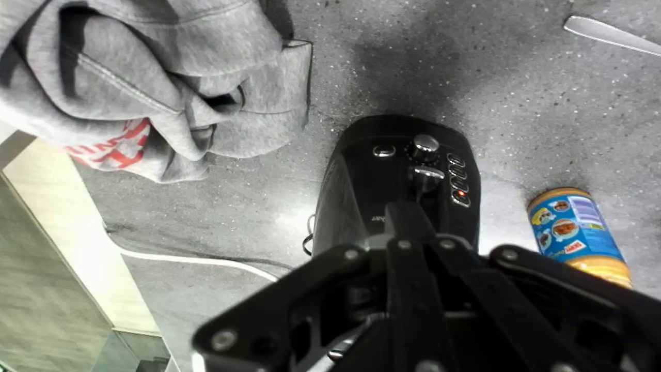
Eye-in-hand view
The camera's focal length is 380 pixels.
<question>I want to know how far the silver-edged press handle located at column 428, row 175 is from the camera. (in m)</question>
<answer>0.3</answer>
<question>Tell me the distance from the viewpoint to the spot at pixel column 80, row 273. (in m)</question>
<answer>2.9</answer>
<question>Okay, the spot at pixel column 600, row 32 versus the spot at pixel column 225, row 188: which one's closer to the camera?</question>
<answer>spot at pixel column 600, row 32</answer>
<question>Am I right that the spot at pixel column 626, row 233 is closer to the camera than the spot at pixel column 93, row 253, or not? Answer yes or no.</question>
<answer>Yes.</answer>
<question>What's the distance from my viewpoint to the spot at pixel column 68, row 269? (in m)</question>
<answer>2.8</answer>
